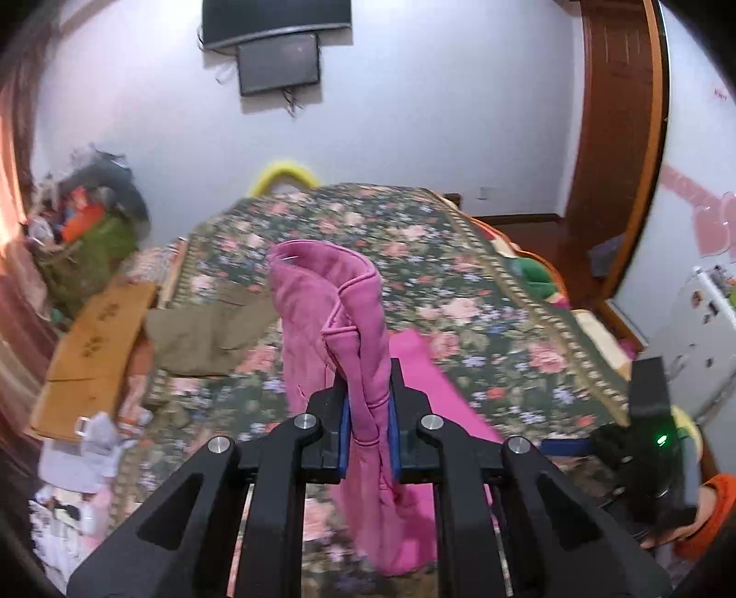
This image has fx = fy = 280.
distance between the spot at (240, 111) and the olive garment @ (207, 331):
49 inches.
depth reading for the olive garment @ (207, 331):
18 inches.
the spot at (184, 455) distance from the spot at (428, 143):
68 inches.
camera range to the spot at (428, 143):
57 inches.
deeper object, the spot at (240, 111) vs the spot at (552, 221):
The spot at (552, 221).
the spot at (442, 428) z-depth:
3 inches.
